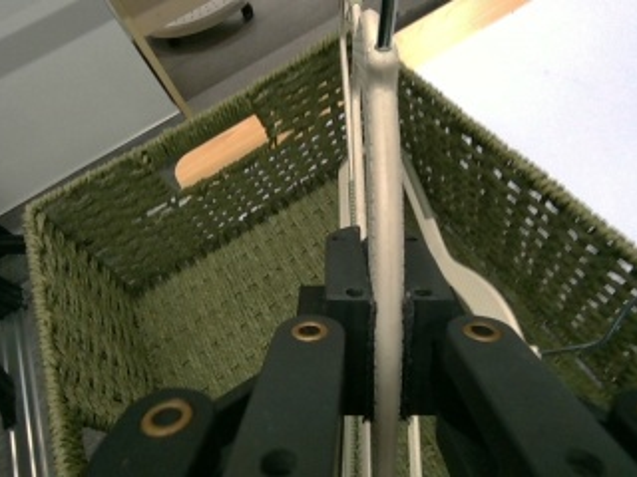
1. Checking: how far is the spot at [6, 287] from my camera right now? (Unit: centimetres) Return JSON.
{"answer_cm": 121.4}
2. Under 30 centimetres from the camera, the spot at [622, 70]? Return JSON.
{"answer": false}
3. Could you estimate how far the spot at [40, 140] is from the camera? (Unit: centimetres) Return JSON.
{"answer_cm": 125.5}
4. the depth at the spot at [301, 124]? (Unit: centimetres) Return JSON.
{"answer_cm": 33.7}
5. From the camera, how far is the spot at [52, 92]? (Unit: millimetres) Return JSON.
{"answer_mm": 1191}
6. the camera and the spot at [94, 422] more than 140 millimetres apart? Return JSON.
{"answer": true}
